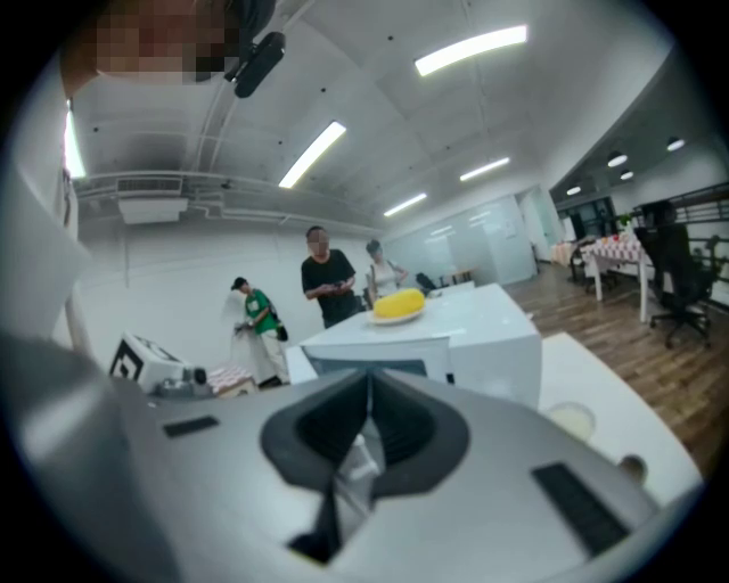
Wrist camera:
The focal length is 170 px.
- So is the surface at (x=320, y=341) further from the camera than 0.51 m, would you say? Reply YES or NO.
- NO
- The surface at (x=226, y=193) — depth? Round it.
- Roughly 2.4 m from the viewpoint.
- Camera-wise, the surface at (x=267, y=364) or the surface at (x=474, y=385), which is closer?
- The surface at (x=474, y=385), I think.
